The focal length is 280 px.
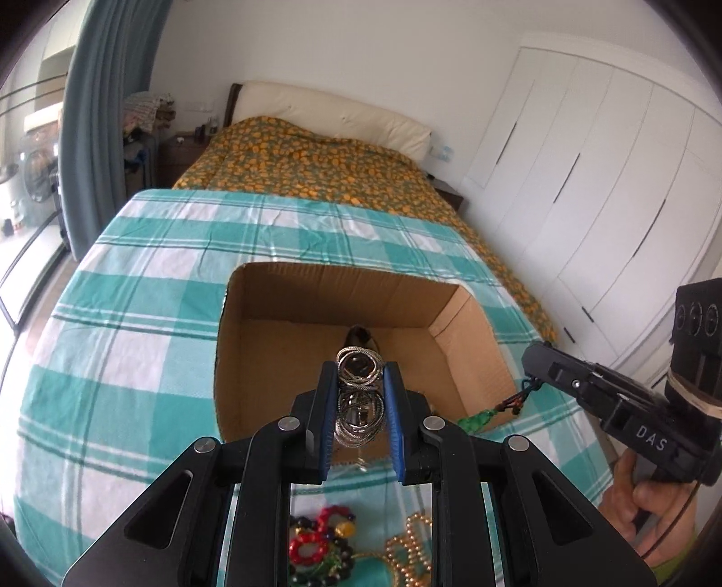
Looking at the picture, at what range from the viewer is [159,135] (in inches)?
57.28

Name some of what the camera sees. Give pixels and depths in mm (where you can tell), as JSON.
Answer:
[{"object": "gold bead string", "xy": [411, 546]}, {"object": "teal checked cloth", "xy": [136, 325], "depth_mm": 263}, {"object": "green pendant", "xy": [473, 421]}, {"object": "orange-patterned quilt", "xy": [307, 162], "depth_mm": 1690}, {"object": "open cardboard box", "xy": [455, 325], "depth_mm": 376}]

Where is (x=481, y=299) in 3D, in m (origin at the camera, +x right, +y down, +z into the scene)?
(0.260, 0.001, 0.547)

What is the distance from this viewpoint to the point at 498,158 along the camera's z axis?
2.19 m

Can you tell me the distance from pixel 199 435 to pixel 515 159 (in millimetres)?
2769

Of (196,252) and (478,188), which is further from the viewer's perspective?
(478,188)

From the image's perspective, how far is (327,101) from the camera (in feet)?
5.77

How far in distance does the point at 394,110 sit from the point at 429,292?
2360 mm

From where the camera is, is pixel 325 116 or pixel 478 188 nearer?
pixel 325 116

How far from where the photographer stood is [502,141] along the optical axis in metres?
2.12

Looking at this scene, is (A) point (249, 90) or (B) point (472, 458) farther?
(A) point (249, 90)

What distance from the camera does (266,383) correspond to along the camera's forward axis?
0.905ft

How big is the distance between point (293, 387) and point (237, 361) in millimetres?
67

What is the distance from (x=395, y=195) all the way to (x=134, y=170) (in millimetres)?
1896

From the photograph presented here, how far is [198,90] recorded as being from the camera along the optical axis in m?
1.50

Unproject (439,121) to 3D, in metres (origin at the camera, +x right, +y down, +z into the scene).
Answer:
(0.775, -1.688, 2.183)

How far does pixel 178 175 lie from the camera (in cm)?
176.4

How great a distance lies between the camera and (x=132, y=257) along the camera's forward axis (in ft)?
1.10
